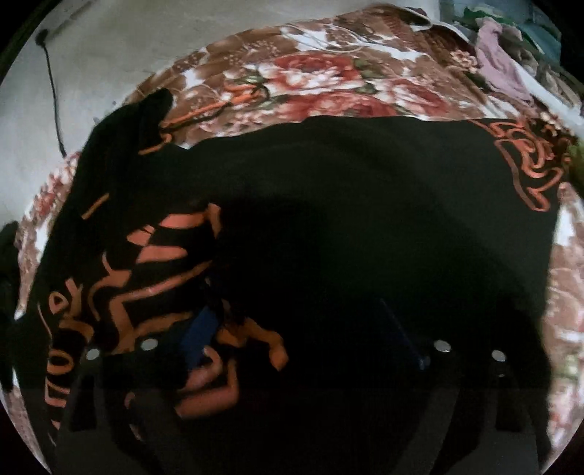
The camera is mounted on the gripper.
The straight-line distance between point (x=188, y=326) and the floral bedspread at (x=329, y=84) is 0.374 metres.
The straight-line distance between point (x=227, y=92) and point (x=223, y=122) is 0.089 metres.
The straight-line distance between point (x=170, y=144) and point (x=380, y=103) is 0.273 metres.
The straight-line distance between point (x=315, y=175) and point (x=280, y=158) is 0.033 metres.
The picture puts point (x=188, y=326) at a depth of 0.078 metres.
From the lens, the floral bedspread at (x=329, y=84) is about 0.297 metres away.
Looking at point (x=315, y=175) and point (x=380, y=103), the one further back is point (x=380, y=103).
